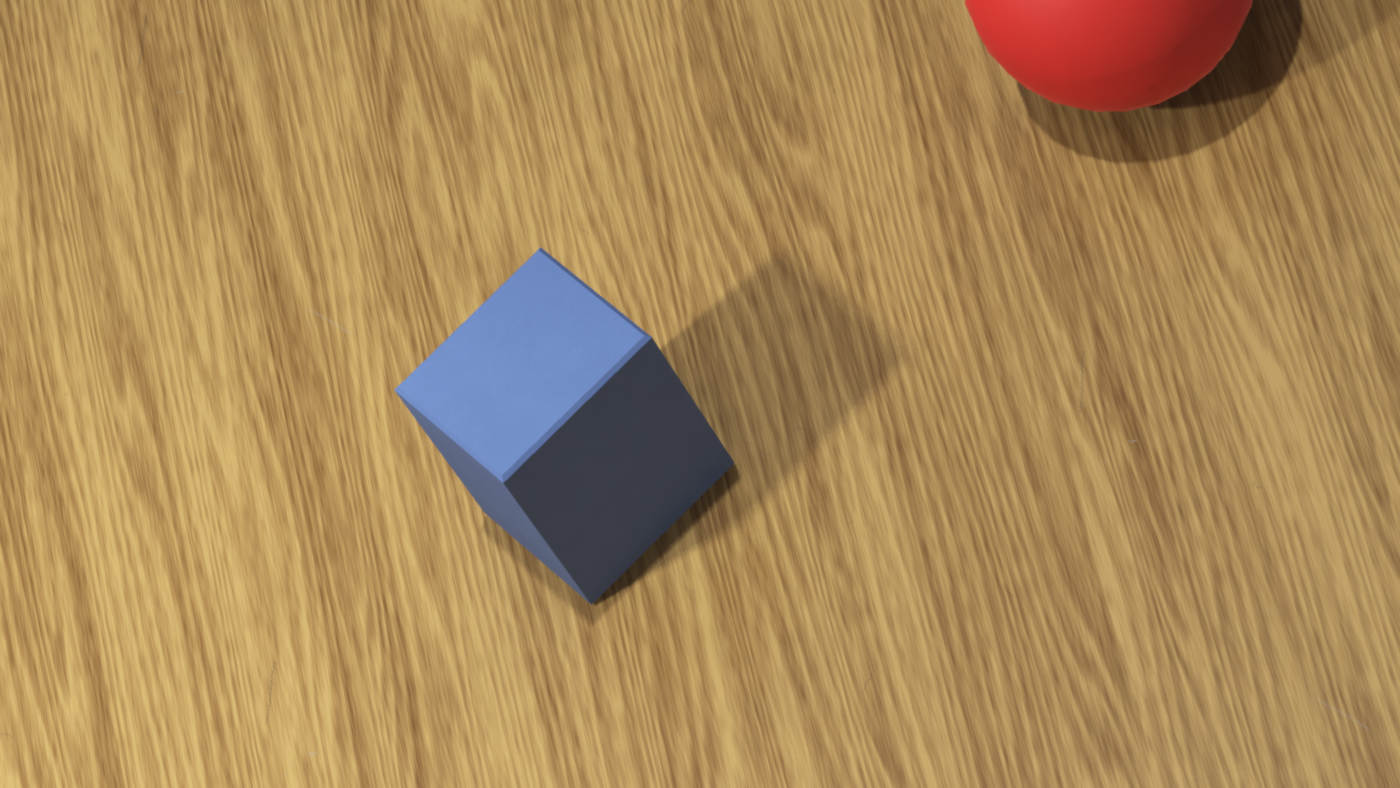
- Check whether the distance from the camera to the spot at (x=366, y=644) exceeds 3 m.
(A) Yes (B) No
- B
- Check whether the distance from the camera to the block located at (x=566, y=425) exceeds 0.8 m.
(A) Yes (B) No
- A
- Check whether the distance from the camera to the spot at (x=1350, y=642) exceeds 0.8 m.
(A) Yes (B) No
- A
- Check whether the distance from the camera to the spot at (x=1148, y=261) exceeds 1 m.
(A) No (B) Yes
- B
